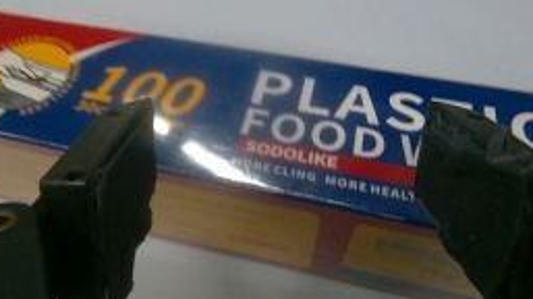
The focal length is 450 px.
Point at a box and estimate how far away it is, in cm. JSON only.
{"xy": [287, 131], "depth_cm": 12.9}
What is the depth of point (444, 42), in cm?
22.4
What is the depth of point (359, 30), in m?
0.23
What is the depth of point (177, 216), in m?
0.15
